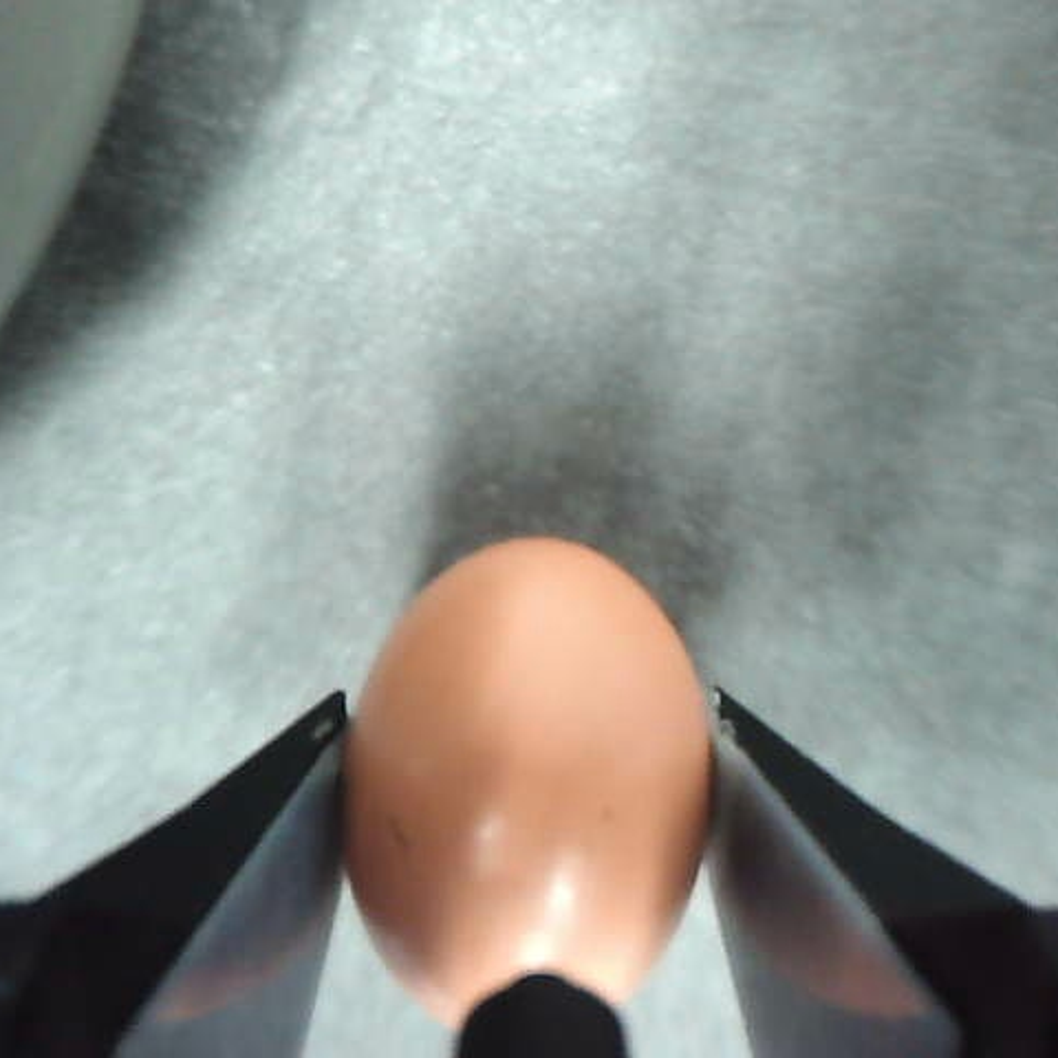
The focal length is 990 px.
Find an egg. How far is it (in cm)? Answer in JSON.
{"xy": [525, 754], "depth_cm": 9.8}
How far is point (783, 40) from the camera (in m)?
0.130
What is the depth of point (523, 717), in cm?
10.0
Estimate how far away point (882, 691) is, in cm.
13.7
